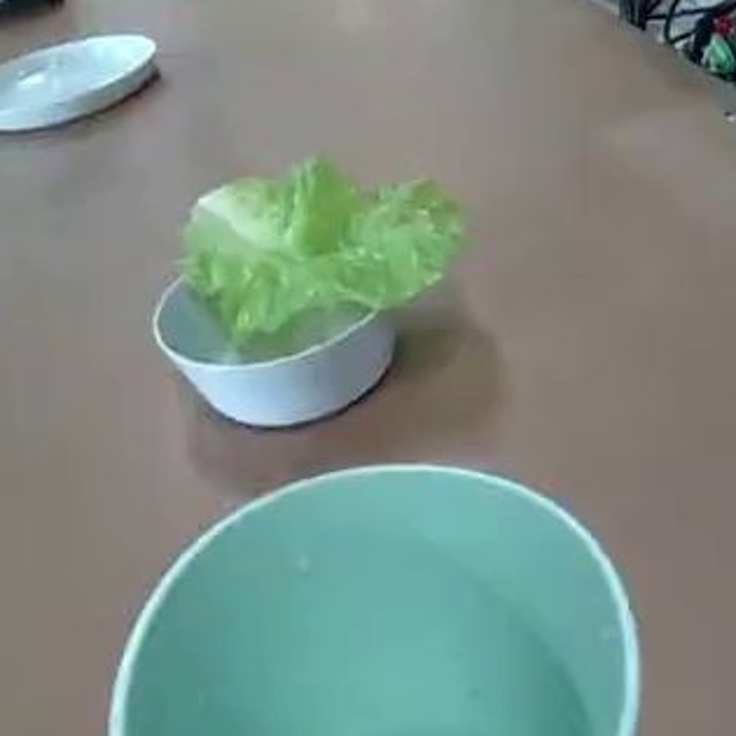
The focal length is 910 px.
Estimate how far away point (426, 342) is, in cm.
46.3
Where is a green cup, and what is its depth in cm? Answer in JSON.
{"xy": [375, 727], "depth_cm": 17.5}
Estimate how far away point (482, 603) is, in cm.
15.1
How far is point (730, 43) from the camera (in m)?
0.658
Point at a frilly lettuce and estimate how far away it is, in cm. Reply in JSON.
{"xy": [302, 244], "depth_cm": 43.8}
